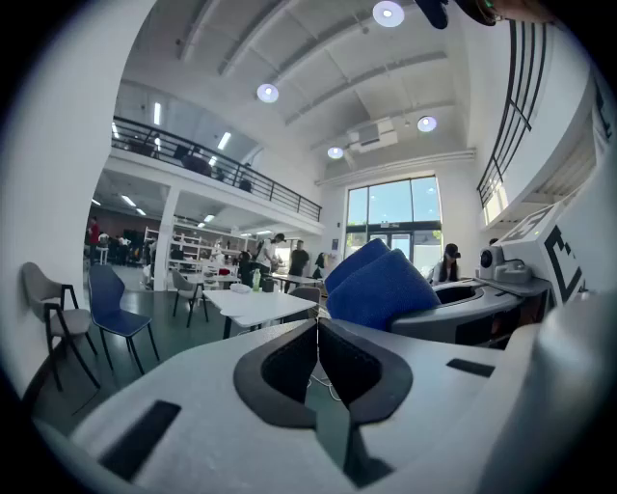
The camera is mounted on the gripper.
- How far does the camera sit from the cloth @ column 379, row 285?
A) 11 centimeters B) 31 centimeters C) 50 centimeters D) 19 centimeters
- A
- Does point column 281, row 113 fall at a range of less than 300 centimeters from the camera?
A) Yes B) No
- B
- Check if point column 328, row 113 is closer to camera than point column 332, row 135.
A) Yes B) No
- A
